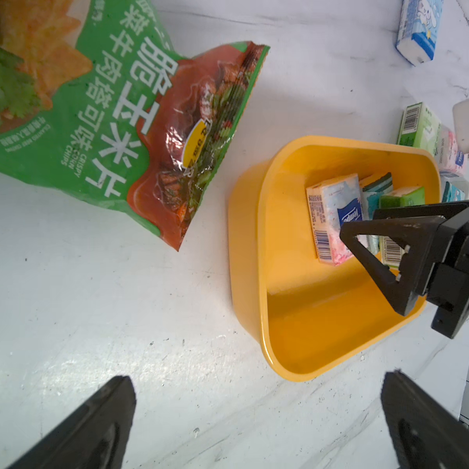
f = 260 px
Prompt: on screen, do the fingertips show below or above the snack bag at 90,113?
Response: below

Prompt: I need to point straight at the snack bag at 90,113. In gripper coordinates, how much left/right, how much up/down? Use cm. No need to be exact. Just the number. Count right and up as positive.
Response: (-7, 8)

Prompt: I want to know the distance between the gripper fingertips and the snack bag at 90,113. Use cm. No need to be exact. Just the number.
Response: 13

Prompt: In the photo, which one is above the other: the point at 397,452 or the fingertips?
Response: the fingertips

